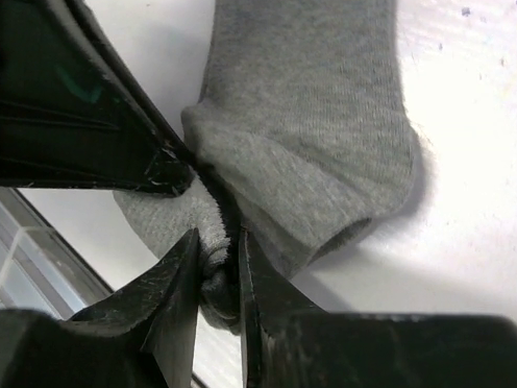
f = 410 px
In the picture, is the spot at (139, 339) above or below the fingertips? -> below
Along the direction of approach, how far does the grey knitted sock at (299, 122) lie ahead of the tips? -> roughly 38 millimeters
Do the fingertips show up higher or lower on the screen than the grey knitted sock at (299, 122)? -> lower
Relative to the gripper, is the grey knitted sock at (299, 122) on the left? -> nope
